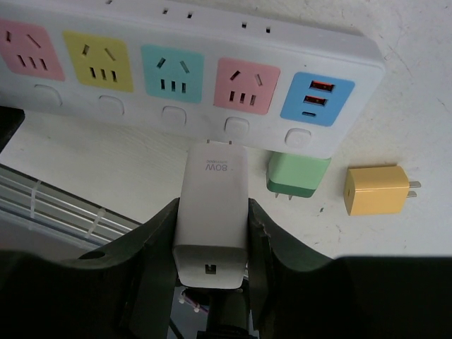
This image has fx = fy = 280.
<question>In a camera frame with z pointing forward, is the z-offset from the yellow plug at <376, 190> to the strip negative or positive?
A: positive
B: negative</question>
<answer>B</answer>
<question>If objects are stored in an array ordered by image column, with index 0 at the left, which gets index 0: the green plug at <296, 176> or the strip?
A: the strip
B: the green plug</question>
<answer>A</answer>
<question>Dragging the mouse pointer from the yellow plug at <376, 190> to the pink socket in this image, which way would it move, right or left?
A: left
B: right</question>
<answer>A</answer>
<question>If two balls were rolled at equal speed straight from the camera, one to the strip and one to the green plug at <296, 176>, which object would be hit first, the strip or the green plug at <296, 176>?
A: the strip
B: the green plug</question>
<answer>A</answer>
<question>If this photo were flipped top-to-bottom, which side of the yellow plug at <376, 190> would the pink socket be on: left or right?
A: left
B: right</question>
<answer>A</answer>
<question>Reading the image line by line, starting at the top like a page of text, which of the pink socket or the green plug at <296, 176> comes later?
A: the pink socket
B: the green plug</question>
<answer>B</answer>
